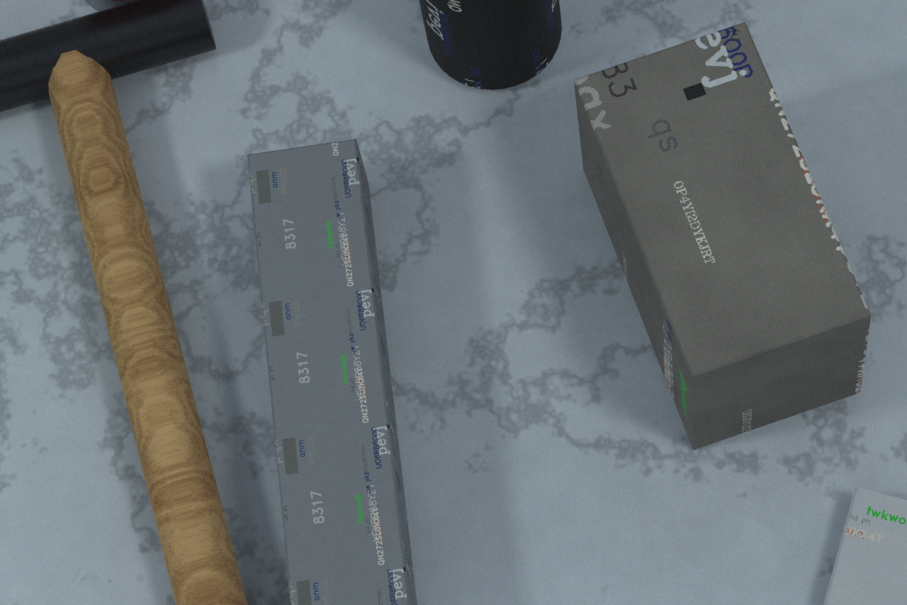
Q1. what depth is the box at column 721, row 236 at
A1. 37.8 inches

Q2. what depth is the surface at column 121, row 291 at
A2. 40.6 inches

Q3. what depth is the surface at column 361, row 79 at
A3. 42.7 inches

Q4. what depth is the surface at column 83, row 378 at
A4. 41.2 inches

Q5. what depth is the surface at column 637, row 170 at
A5. 38.3 inches

Q6. what depth is the surface at column 379, row 547 at
A6. 38.0 inches

